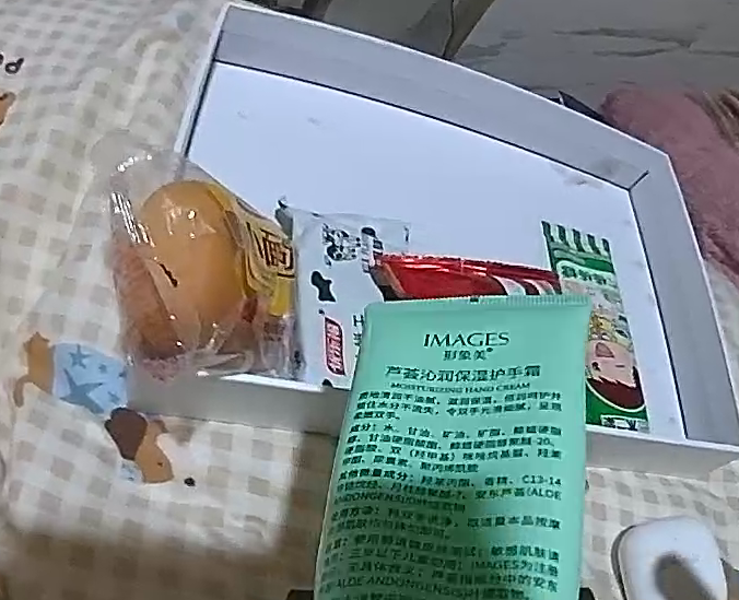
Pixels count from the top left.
Is the surface at <203, 212> more than 300 mm from where the picture was taken? Answer: nope
Is the surface at <432, 419> more than 300 mm from where the picture was taken? Answer: nope
Is the surface at <260, 18> more than 500 mm from where the picture was taken? Answer: nope
Is the surface at <496, 218> more than 100 mm from where the picture was taken? Answer: yep
Is the surface at <398, 236> more than 200 mm from where the picture was taken? Answer: yep
Is the surface at <296, 507> more than 300 mm from where the picture was taken? Answer: nope
